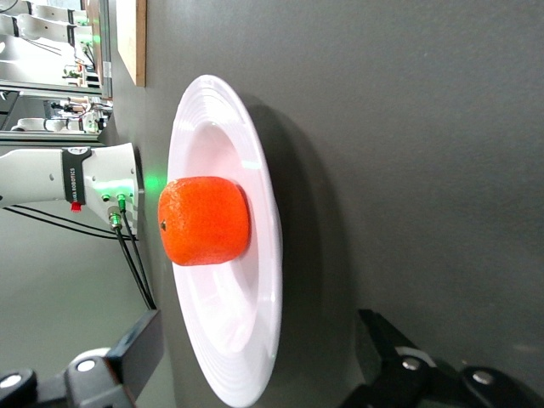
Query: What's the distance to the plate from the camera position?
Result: I'd say 9.9 in.
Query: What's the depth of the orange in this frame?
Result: Looks like 8.3 in.
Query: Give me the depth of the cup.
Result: This photo doesn't show any cup.
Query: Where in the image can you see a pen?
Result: I can't answer that: there isn't a pen in the photo.
